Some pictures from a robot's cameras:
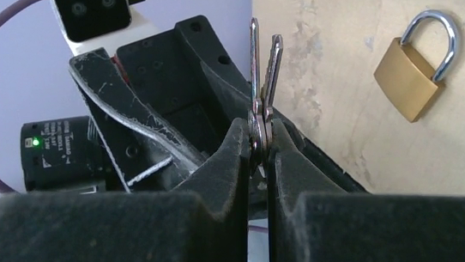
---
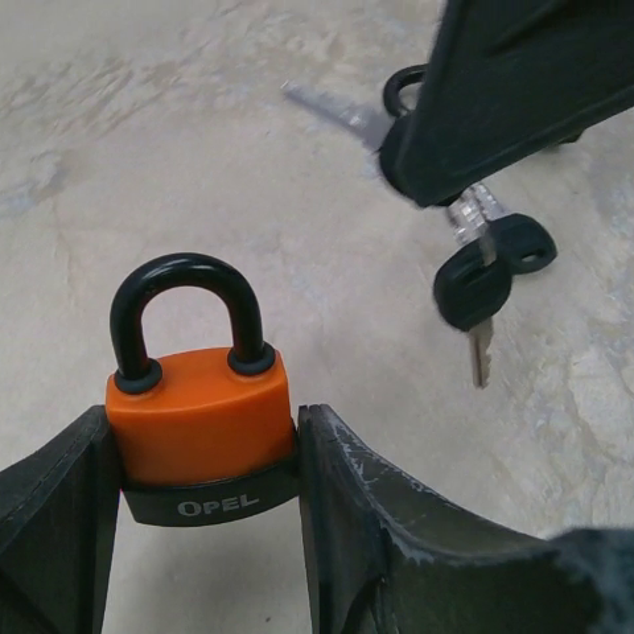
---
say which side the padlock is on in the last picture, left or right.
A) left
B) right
A)
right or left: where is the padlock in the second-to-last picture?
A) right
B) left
A)
